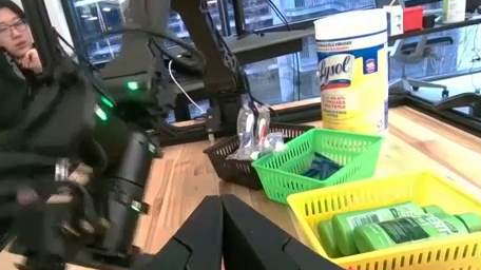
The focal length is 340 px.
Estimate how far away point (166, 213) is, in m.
0.51
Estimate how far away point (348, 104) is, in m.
0.57
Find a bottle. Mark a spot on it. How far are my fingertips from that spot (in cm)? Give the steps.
Where the fingertips would meet: pixel (225, 207), depth: about 10.9 cm
Bottle: pixel (388, 233), depth: about 28.8 cm
Ahead = object depth - fingertip depth = 28.8 - 10.9 = 17.9 cm
Right of the fingertips: about 15.6 cm
Down from the fingertips: about 5.3 cm
Distance = sqrt(ahead^2 + right^2 + down^2) = sqrt(17.9^2 + 15.6^2 + 5.3^2) = 24.3 cm
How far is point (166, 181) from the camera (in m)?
0.61
